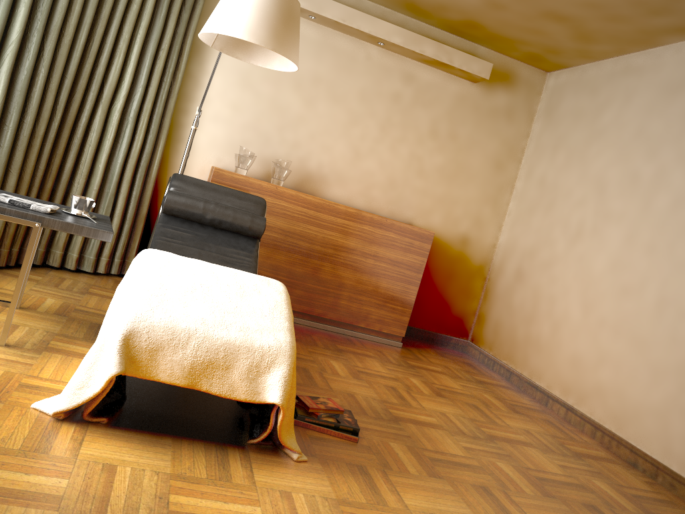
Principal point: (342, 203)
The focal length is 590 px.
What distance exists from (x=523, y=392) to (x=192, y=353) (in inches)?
116

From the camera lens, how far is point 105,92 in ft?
12.0

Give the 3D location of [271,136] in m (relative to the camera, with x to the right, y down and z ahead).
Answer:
(-0.53, -0.51, 4.47)

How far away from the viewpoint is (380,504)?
1.90m

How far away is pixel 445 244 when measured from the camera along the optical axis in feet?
16.1

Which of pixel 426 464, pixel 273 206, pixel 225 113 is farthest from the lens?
pixel 225 113

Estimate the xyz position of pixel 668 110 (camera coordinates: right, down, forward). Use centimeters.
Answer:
(200, -57, 363)

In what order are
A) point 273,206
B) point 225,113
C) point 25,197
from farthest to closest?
1. point 225,113
2. point 273,206
3. point 25,197

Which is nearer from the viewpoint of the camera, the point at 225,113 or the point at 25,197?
the point at 25,197

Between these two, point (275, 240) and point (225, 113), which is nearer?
point (275, 240)

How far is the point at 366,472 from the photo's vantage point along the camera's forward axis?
211 centimetres

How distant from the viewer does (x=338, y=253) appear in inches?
166

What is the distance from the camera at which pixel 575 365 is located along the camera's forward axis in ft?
12.4

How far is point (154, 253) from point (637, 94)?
3.29 m

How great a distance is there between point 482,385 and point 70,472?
297 cm

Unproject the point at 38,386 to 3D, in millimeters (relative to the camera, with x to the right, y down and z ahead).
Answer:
(-1039, 624, 2019)

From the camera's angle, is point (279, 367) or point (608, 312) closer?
point (279, 367)

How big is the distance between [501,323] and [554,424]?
1201 mm

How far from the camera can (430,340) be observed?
194 inches

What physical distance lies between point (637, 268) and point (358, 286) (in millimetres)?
1820

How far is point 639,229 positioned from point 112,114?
3.33 metres

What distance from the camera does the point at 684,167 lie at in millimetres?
3393

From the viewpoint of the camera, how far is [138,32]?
3.72 m
